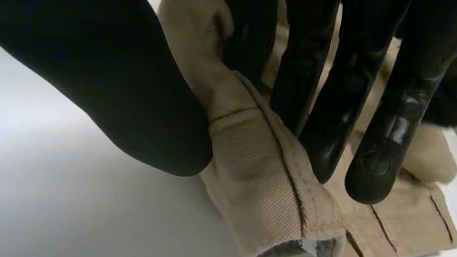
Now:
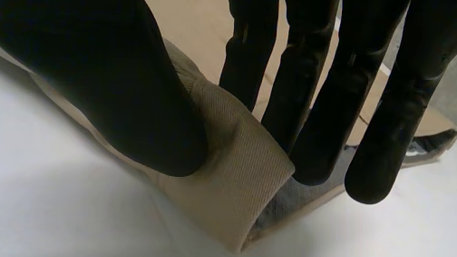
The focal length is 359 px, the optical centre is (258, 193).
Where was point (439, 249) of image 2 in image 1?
out of view
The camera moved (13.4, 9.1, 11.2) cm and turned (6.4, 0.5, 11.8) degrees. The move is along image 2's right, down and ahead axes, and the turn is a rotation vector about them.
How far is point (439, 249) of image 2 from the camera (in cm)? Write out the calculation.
Same point in image 1: out of view, so can't triangulate
Depth by eye ≈ 36.0 cm
